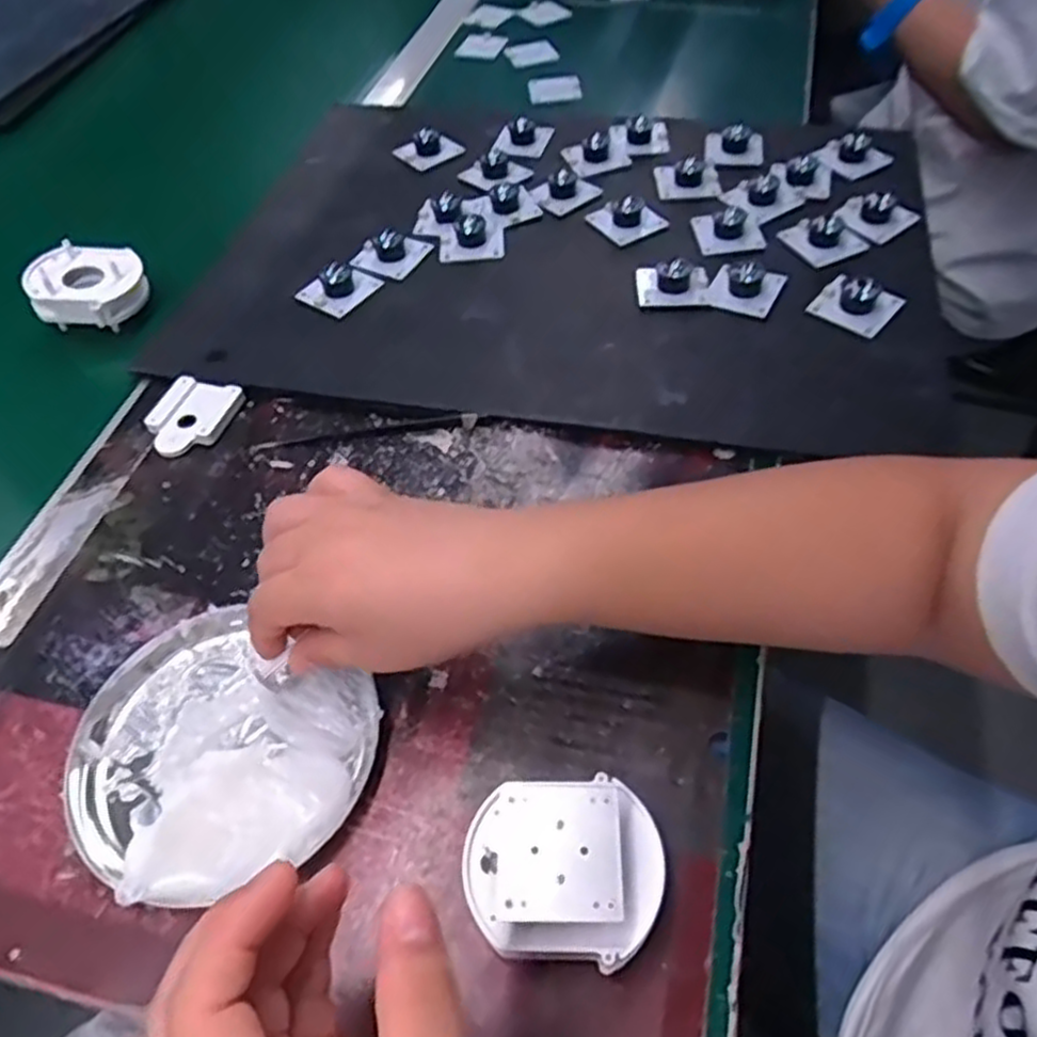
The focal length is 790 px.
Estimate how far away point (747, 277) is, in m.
0.485
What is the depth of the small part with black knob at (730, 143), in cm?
60.4
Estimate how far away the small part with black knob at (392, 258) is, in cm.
54.6
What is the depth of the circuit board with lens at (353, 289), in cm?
52.5
